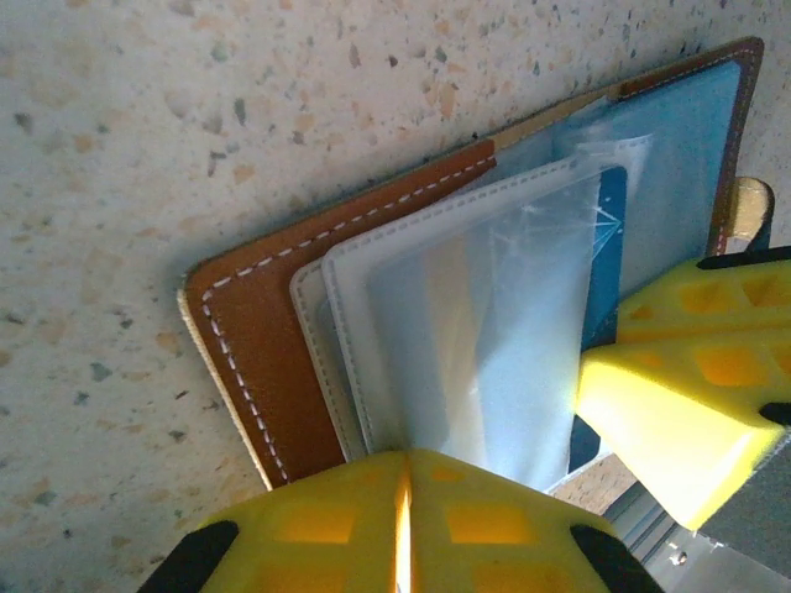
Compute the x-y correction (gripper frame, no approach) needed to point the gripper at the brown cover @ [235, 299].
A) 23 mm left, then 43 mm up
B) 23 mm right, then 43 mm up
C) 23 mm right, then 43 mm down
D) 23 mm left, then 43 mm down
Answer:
A
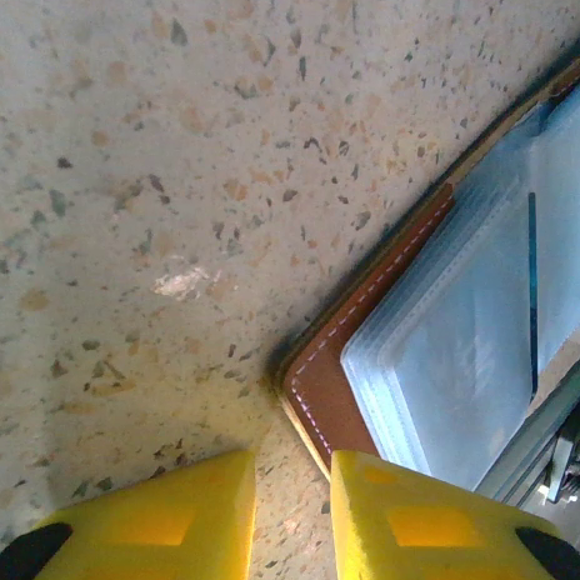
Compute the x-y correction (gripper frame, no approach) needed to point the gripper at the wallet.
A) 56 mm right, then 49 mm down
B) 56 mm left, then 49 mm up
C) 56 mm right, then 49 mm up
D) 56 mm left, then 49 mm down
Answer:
C
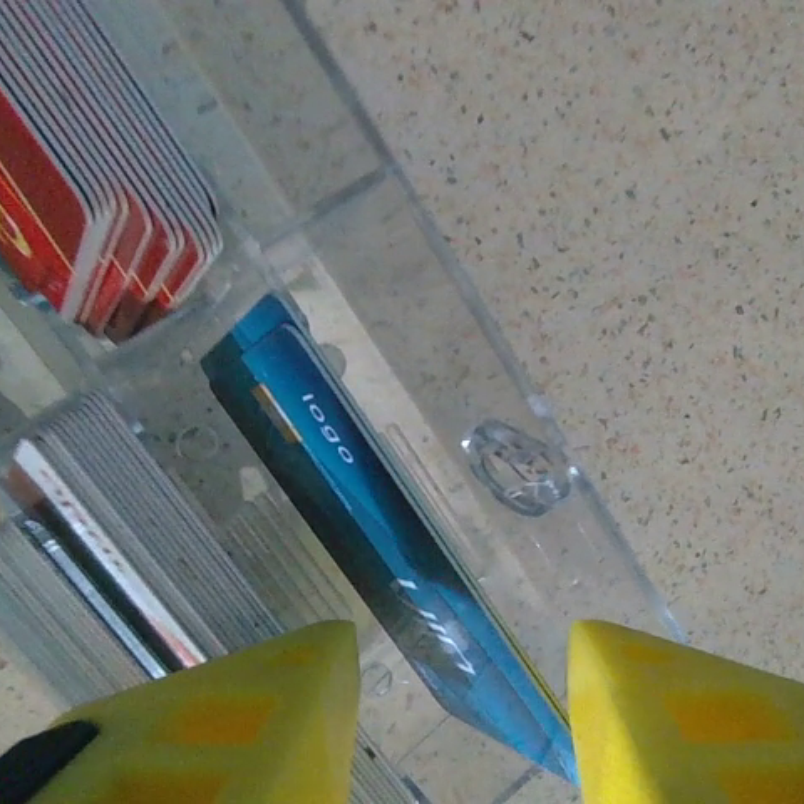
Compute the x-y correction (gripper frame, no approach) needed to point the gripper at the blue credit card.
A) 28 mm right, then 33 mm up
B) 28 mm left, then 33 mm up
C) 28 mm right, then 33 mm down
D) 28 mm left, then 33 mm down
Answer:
B
